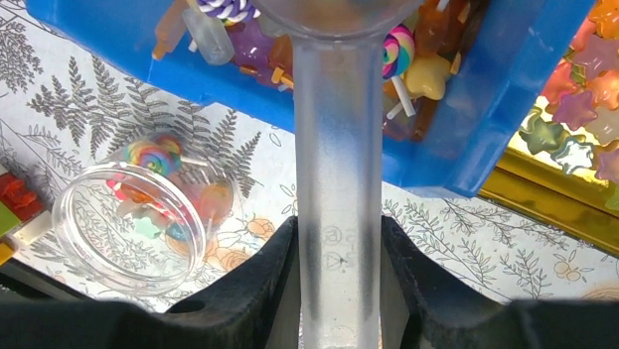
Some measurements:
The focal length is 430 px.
Report the depth value at the scoop at 339,159.
a: 25.2 centimetres
b: 11.4 centimetres
c: 37.4 centimetres
d: 16.9 centimetres
Answer:
b
Does the point at 370,175 lie farther from the camera than the point at 164,10?
a: No
b: Yes
Answer:
a
How far apart are the point at 416,177 and the scoop at 339,159 in real space, point to point?
a: 0.8 centimetres
b: 1.7 centimetres
c: 6.7 centimetres
d: 3.3 centimetres
Answer:
c
From the camera's point of view, is the point at 65,66 more than 53 centimetres away?
a: Yes
b: No
Answer:
b
